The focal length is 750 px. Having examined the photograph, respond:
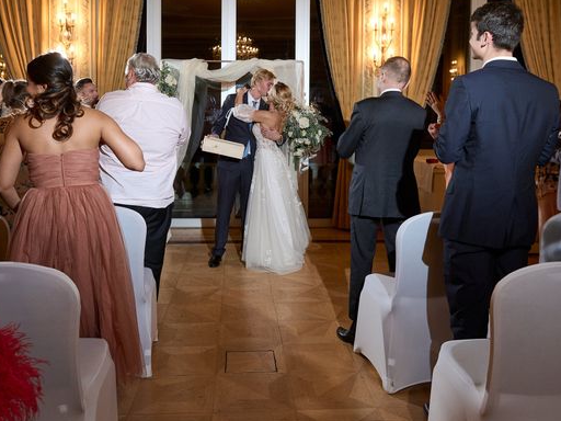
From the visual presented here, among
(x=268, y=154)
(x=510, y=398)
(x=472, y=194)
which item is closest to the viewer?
(x=510, y=398)

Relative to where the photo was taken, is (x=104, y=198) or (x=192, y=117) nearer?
(x=104, y=198)

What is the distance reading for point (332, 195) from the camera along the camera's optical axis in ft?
31.0

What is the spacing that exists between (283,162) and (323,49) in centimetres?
284

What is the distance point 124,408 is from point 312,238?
5.03 m

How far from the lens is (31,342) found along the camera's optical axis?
225 centimetres

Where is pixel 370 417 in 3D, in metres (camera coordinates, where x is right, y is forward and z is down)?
(0.41, 3.38, 0.93)

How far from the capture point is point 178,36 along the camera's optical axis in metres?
8.93

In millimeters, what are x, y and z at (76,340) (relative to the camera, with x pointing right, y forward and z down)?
(-624, 2300, 396)

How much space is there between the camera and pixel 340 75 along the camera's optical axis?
872 cm

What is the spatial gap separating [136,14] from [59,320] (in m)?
6.79

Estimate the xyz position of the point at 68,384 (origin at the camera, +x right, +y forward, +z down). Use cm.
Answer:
(-67, 237, 55)

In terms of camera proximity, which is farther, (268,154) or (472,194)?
(268,154)

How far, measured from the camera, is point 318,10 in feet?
29.6

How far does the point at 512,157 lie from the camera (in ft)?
10.2

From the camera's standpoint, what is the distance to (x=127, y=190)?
14.1 ft

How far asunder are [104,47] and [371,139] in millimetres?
5048

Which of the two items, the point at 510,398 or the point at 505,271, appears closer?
the point at 510,398

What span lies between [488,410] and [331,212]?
272 inches

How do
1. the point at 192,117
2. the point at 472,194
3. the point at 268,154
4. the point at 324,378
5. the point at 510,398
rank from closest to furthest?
the point at 510,398 < the point at 472,194 < the point at 324,378 < the point at 268,154 < the point at 192,117

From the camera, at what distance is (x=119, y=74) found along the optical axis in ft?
27.9

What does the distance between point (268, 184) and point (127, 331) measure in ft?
11.1

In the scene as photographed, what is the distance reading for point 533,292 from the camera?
2227mm
